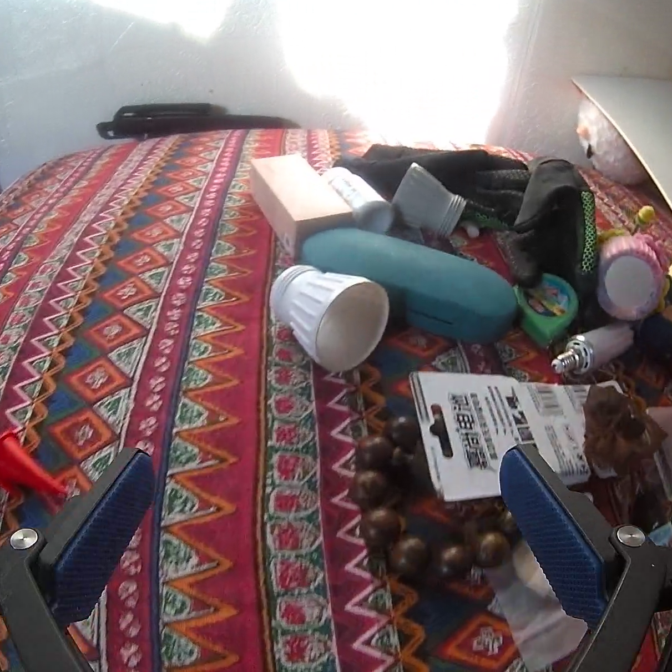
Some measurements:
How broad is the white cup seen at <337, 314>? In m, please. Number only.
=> 0.074
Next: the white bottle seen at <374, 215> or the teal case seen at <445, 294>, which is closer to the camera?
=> teal case
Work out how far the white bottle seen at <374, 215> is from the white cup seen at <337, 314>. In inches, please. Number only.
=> 5.5
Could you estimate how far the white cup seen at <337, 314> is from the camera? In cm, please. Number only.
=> 20.6
